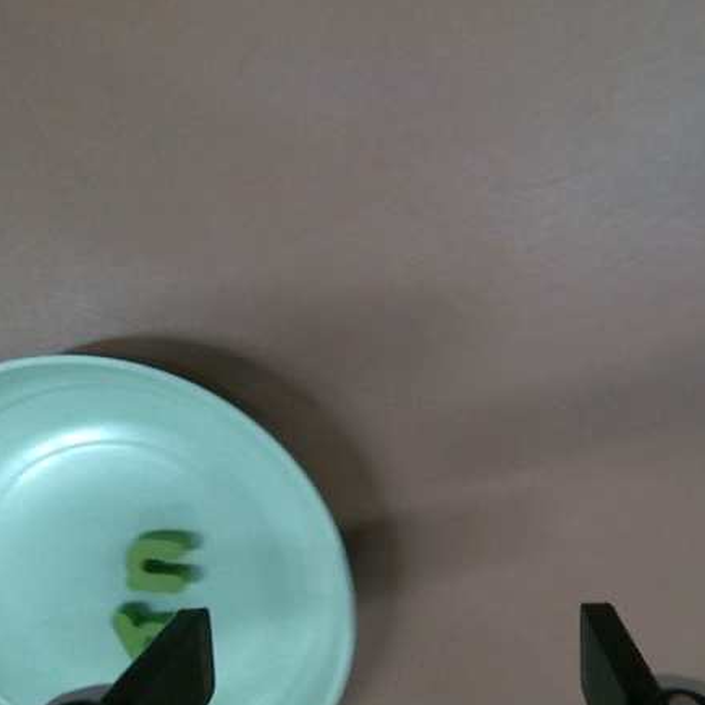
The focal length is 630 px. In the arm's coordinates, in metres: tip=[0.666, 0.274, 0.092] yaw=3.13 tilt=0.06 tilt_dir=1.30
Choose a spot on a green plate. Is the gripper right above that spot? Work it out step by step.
Green plate: pixel (57, 456)
Where the gripper would land: (414, 490)
Gap right in the image ≈ -0.143 m
Gap up in the image ≈ 0.017 m
Image right, in the arm's axes = (cos(yaw), sin(yaw)) = (cos(3.13), sin(3.13)) = (-1.000, 0.012)
Image up, in the arm's axes = (-sin(yaw), cos(yaw)) = (-0.012, -1.000)
Move = gap right × image right + gap up × image up = -0.143 × (-1.000, 0.012) + 0.017 × (-0.012, -1.000) = (0.143, -0.019) m
Target = tip + move = (0.666, 0.274) + (0.143, -0.019) = (0.809, 0.255) m
Distance to move = √(0.143² + (-0.019)²) = 0.144 m
Lined up (within 0.02 m)? 0.144 ≥ 0.02, so no
